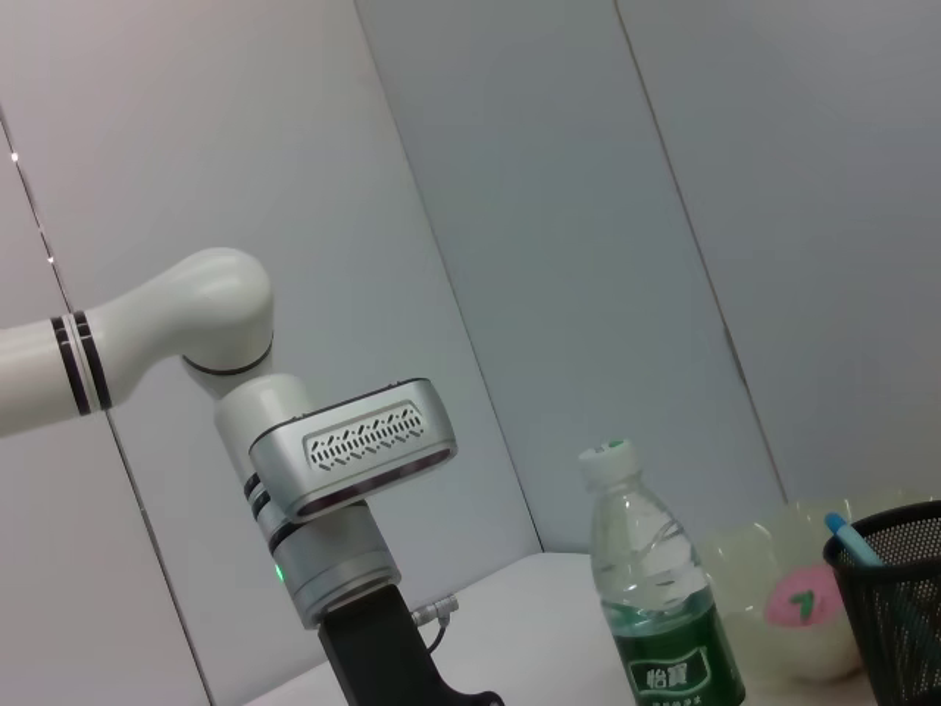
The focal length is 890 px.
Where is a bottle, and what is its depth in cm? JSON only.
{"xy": [657, 611], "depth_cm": 46.7}
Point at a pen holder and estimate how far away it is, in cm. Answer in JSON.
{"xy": [902, 587], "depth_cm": 39.2}
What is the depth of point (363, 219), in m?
1.01
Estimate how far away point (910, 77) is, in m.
0.55
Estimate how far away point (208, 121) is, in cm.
94.0
